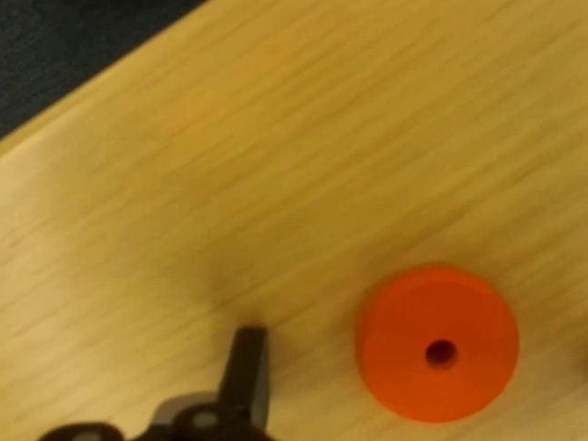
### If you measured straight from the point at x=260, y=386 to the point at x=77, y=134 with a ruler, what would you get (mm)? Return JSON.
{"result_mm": 66}

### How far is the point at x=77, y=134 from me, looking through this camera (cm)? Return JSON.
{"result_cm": 14.4}

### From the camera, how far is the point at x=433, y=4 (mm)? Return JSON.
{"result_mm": 137}

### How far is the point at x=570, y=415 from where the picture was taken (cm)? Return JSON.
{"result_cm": 16.1}

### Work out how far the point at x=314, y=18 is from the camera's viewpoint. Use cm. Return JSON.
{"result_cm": 13.8}

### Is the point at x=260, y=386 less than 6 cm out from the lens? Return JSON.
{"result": false}

